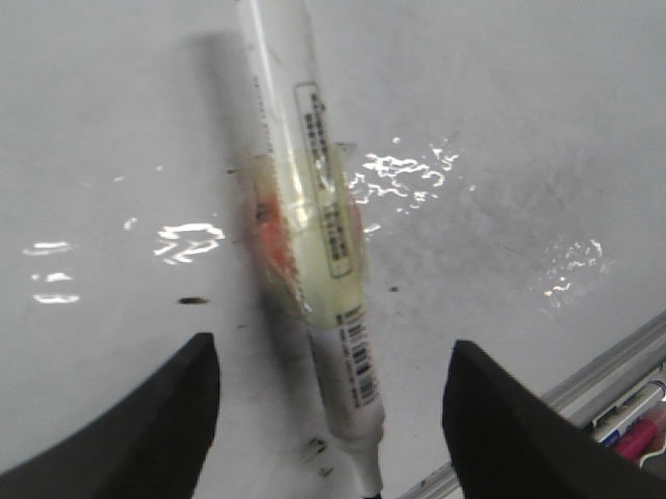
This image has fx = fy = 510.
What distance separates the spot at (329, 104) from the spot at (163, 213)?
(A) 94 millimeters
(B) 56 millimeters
(B)
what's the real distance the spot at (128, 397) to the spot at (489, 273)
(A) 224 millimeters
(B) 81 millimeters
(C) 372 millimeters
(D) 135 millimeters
(D)
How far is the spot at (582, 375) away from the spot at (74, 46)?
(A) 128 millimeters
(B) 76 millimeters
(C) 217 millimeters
(C)
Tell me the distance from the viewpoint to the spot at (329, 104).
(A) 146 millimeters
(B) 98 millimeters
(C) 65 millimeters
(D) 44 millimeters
(A)
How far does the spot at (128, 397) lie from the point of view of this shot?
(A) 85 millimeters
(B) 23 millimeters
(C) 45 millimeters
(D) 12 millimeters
(A)
